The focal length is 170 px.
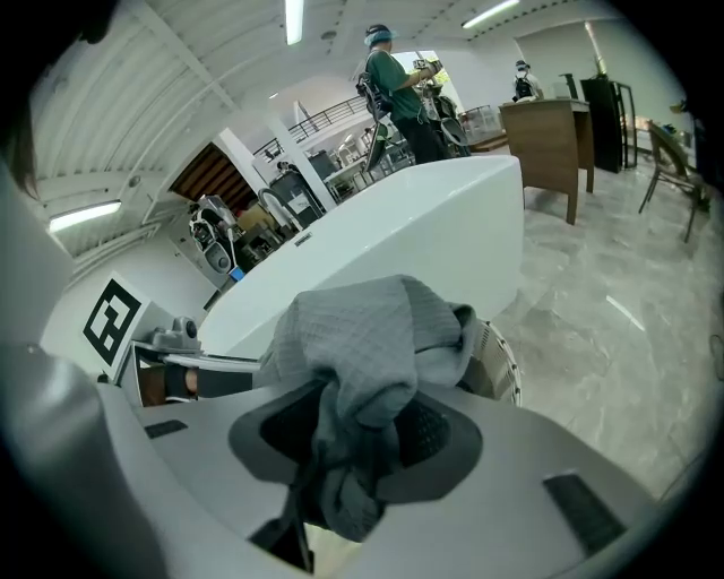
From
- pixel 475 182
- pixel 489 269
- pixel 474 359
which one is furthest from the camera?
pixel 489 269

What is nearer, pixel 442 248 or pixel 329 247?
pixel 442 248

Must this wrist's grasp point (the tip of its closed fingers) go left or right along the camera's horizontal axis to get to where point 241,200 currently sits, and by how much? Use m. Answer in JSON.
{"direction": "left", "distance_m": 3.012}

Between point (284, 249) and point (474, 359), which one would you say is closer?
point (474, 359)

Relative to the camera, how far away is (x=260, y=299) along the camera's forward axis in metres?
0.922

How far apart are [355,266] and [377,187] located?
2.385 feet

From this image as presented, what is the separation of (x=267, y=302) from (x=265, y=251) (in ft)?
8.247

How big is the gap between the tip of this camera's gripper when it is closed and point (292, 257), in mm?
880

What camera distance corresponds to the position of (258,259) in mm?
2705

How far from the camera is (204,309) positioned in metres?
3.032

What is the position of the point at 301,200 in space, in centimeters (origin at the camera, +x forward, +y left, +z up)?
(221.8, 82.7, 131.9)

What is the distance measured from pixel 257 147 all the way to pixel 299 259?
28.268 ft

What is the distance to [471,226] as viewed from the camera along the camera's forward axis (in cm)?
33.2

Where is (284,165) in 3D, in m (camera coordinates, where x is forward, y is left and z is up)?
(3.140, 1.674, 2.852)

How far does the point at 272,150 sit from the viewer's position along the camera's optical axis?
5942 mm

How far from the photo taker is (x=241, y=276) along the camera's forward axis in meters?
0.885

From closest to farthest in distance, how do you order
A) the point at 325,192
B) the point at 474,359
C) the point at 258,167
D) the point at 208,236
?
the point at 474,359 < the point at 208,236 < the point at 325,192 < the point at 258,167

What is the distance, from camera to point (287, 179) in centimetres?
253.4

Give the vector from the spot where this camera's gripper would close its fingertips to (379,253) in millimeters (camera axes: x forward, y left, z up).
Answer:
(204, -46, 124)

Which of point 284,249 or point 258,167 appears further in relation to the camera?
point 258,167

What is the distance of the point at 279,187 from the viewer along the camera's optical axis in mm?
2564

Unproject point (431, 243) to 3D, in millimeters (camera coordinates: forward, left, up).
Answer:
(326, -150, 99)

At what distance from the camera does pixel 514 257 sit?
0.425m

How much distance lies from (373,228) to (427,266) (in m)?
0.602

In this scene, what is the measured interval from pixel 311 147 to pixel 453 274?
8702 millimetres

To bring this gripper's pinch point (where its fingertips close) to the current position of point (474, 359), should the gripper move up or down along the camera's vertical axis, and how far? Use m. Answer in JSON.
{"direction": "down", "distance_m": 0.104}

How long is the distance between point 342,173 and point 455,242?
8.868 ft
